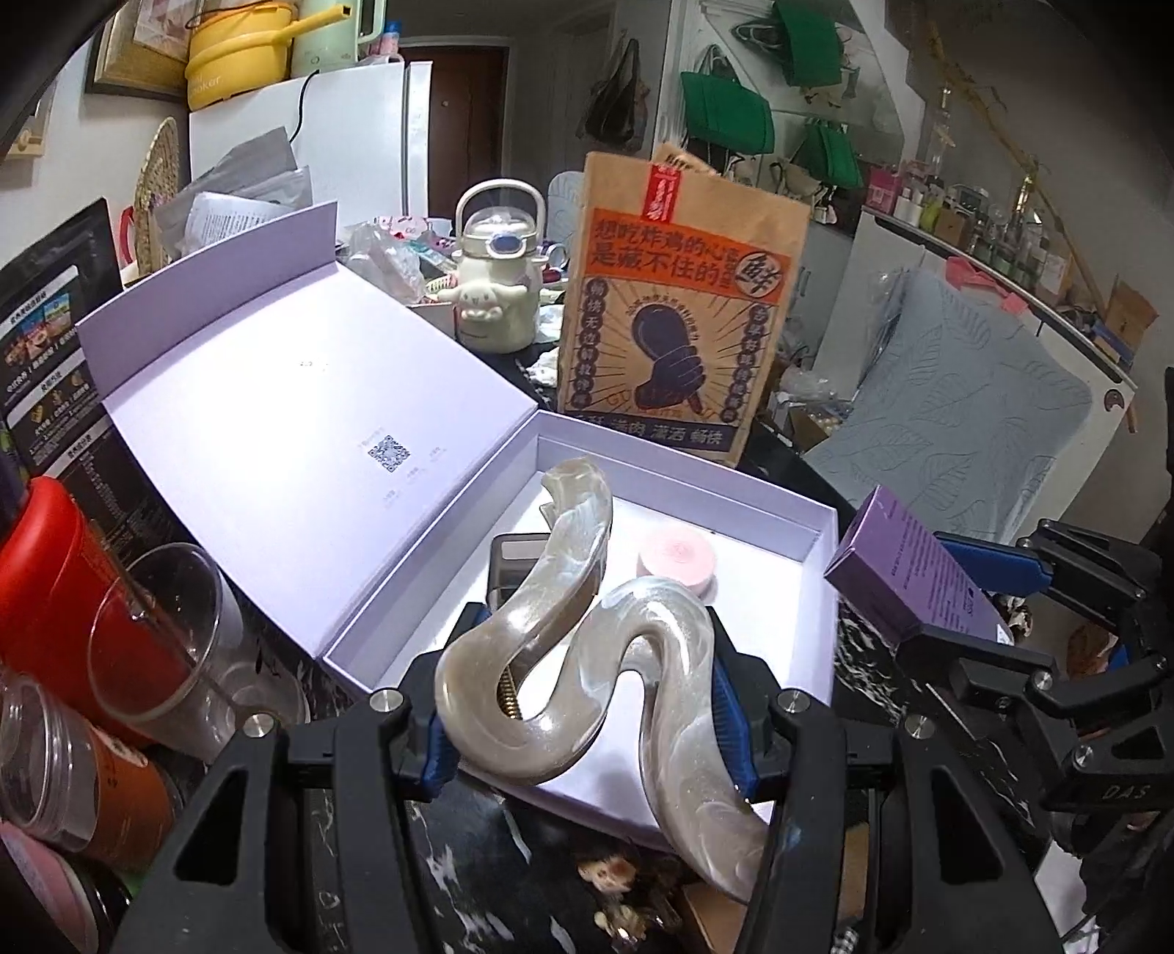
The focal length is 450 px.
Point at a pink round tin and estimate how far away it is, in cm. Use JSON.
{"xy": [676, 558], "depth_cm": 27.0}
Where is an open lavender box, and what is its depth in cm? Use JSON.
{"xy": [822, 547], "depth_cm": 26.7}
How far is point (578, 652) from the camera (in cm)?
9.2
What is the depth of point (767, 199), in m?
0.22
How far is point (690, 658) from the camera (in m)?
0.09
